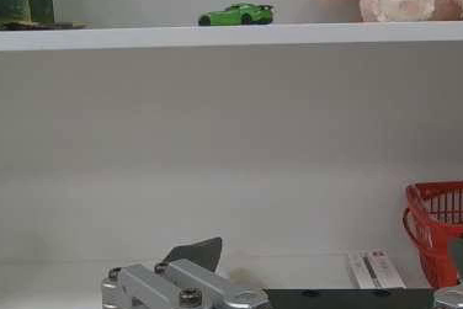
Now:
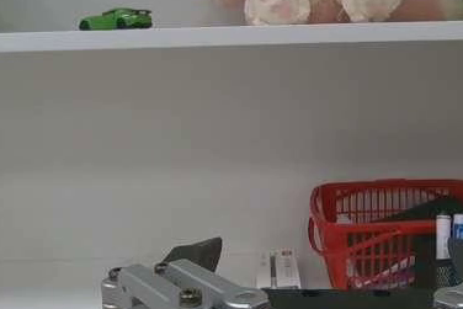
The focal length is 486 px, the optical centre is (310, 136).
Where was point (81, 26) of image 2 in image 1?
[201, 21]
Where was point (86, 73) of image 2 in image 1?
[175, 70]
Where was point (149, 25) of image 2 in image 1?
[270, 21]
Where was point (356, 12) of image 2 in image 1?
out of view
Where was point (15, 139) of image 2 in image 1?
[100, 137]
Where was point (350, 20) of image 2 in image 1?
out of view
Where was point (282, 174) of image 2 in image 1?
[370, 174]
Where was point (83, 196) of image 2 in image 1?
[167, 195]
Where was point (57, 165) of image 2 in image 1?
[142, 164]
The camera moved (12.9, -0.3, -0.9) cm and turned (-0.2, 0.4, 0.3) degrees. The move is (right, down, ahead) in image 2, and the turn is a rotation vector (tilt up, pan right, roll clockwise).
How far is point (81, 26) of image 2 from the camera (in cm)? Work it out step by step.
Same point in image 1: (201, 21)
Lens distortion: small
Corrected for the turn = (201, 21) rotated by (0.2, -0.4, -0.3) degrees = (197, 20)
Parallax in x = 197 − 81 = 116 px
Pixels from centre = 197 − 310 = -113 px
Depth = (focal length × move right − pixels from centre × move ahead) ÷ parallax = (486 × 12.9 − (-113) × (-0.9)) ÷ 116 = (6269.4 − 101.7) ÷ 116 = 6167.7 ÷ 116 = 53.2 cm
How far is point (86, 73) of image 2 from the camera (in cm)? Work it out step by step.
Same point in image 1: (175, 70)
Lens distortion: small
Corrected for the turn = (175, 70) rotated by (0.2, -0.4, -0.3) degrees = (171, 69)
Parallax in x = 171 − 86 = 85 px
Pixels from centre = 171 − 310 = -139 px
Depth = (focal length × move right − pixels from centre × move ahead) ÷ parallax = (486 × 12.9 − (-139) × (-0.9)) ÷ 85 = (6269.4 − 125.1) ÷ 85 = 6144.3 ÷ 85 = 72.3 cm
